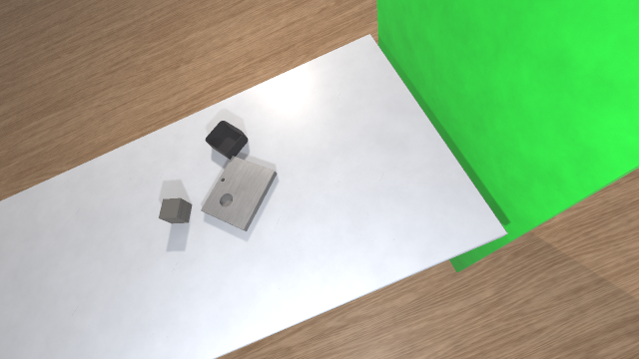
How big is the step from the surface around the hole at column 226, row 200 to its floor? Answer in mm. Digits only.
11

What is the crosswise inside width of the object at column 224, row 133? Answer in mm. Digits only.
70

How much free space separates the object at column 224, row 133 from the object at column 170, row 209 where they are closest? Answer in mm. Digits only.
144

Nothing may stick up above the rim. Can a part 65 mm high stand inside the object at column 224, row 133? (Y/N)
N

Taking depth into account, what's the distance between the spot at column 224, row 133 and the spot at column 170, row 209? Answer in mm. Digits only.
244

